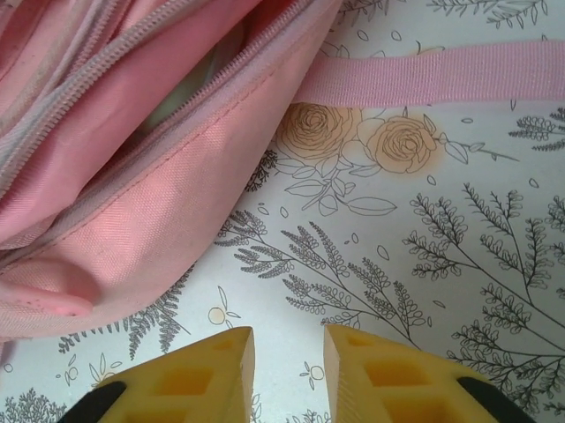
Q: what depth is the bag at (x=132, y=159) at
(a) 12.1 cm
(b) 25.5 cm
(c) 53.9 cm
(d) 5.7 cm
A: (a) 12.1 cm
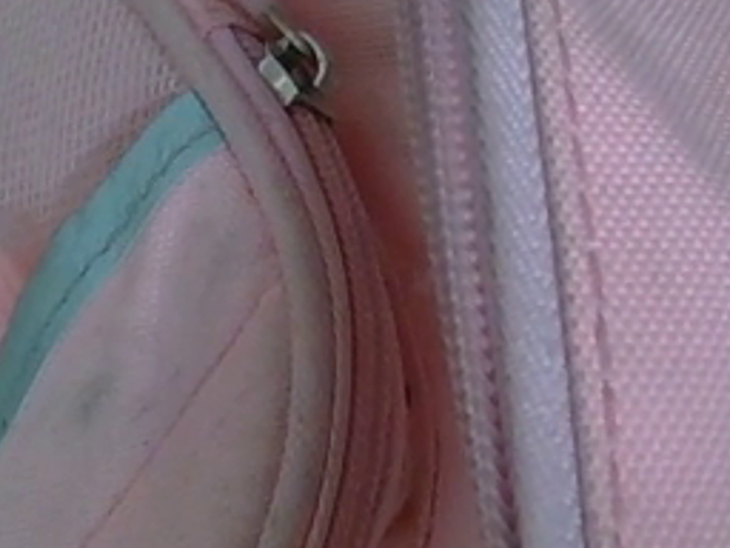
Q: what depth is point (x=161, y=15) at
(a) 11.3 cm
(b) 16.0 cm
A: (b) 16.0 cm
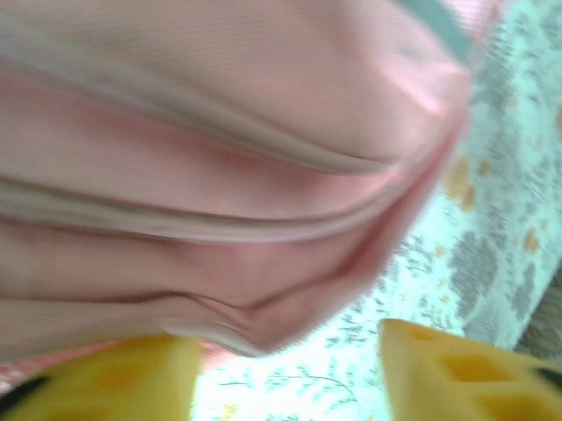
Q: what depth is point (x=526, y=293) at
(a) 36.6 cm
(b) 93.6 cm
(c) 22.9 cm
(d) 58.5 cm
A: (d) 58.5 cm
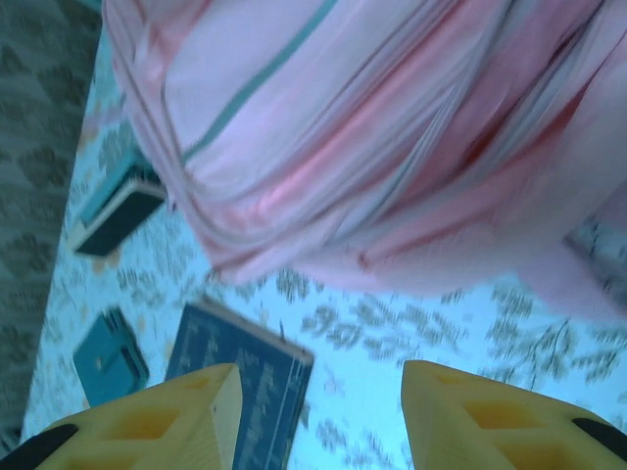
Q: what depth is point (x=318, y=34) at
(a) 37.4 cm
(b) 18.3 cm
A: (b) 18.3 cm
